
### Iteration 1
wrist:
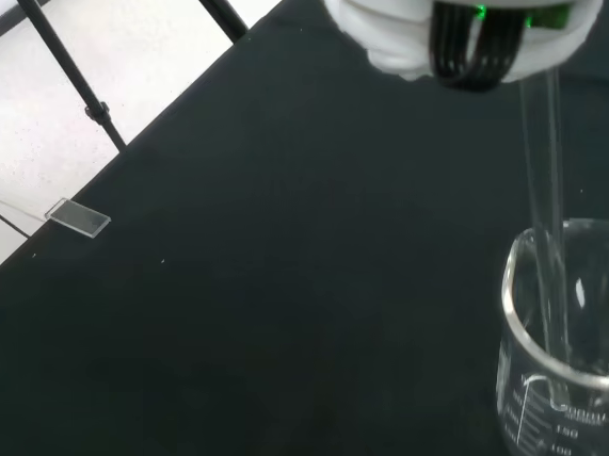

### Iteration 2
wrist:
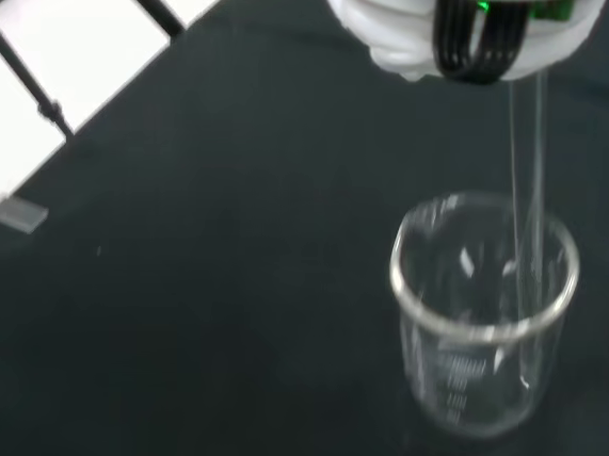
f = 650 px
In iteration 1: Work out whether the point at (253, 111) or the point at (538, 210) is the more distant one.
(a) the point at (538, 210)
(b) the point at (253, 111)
(b) the point at (253, 111)
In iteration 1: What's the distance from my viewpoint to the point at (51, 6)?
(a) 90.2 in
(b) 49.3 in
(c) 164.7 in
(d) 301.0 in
(a) 90.2 in
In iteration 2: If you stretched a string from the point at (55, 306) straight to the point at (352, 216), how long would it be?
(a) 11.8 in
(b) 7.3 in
(b) 7.3 in
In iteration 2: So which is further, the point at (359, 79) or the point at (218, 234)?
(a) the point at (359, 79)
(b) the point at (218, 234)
(a) the point at (359, 79)
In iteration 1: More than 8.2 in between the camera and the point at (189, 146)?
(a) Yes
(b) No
(a) Yes
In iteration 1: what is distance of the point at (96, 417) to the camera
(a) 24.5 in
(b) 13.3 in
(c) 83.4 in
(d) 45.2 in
(b) 13.3 in
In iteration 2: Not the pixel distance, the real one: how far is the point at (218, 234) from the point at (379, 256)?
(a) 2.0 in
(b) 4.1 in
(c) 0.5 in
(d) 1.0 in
(b) 4.1 in
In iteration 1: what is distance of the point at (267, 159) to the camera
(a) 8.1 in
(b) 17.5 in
(b) 17.5 in
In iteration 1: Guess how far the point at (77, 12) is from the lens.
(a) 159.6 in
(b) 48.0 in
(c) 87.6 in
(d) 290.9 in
(c) 87.6 in
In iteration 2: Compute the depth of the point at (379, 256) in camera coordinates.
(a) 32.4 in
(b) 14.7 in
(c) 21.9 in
(b) 14.7 in
